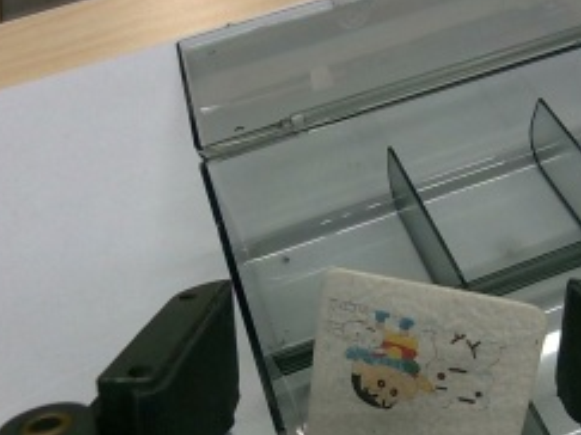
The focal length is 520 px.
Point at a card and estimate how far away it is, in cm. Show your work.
Position in the image: (424, 347)
Opposite edges: (314, 363), (527, 406)
Apparent size = √((527 - 314)² + (406 - 363)²) = 217 px
True size ≈ 6.0 cm
Distance from the camera = focal length × true size / apparent size = 520 × 6.0 / 217 = 14.4 cm
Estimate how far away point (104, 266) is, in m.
0.208
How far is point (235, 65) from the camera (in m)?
0.241
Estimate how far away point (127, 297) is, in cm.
20.0
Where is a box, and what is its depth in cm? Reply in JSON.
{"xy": [491, 142], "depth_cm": 20.5}
